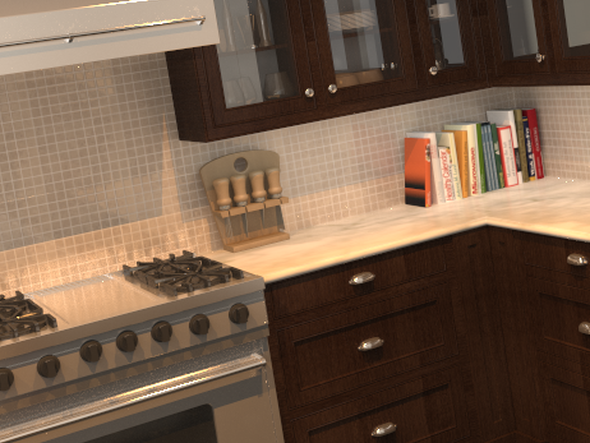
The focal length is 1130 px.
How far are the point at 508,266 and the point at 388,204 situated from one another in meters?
0.74

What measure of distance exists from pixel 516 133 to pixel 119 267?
169cm

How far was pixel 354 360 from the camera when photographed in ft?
12.9

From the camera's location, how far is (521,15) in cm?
413

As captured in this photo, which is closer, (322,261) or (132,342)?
(132,342)

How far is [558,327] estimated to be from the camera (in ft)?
12.6

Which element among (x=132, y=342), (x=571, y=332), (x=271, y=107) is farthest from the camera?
(x=271, y=107)

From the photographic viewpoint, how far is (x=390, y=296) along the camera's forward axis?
13.0ft

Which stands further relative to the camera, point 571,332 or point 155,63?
point 155,63

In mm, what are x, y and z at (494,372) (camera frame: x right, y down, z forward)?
(734, 553, 4149)

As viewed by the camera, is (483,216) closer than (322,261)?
No

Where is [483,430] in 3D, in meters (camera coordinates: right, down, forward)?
(0.69, 0.76, 4.15)

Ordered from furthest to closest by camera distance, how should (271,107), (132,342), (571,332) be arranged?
1. (271,107)
2. (571,332)
3. (132,342)

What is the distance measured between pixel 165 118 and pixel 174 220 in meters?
0.38

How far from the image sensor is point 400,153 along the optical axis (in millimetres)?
4601

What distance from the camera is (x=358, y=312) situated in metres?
3.90

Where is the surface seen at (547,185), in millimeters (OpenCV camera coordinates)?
(1016, -140, 4482)

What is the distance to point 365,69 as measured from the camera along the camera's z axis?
418cm

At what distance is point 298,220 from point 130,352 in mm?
1105

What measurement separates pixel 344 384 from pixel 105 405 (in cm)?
81

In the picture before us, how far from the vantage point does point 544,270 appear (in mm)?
3818

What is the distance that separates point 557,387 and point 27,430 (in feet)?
5.72

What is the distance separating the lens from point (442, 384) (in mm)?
4069
